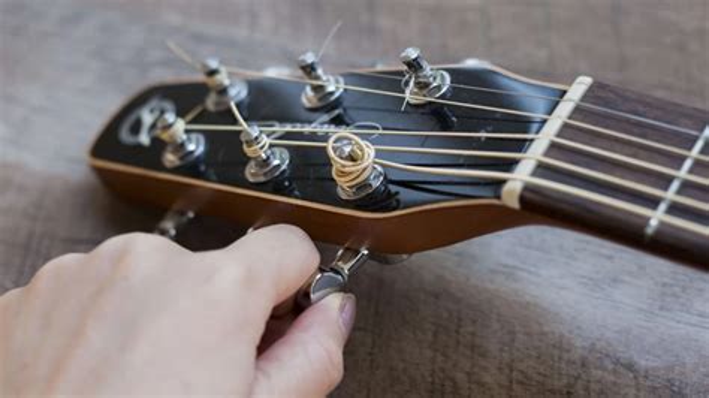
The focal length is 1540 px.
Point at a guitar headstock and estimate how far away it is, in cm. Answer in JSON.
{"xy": [301, 148], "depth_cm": 56.1}
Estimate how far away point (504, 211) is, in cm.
49.8
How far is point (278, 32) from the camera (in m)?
0.666
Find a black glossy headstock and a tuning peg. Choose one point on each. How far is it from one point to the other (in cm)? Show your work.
Black glossy headstock: at (352, 114), depth ≈ 56.5 cm
Tuning peg: at (319, 84), depth ≈ 57.3 cm
Difference across the image ≈ 1.7 cm
Depth difference = 57.3 − 56.5 = 0.8 cm
Distance = √(difference across the image² + depth difference²) = √(1.7² + 0.8²) = 1.9 cm
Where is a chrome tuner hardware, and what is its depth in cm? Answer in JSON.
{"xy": [332, 276], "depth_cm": 53.0}
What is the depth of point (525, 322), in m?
0.540
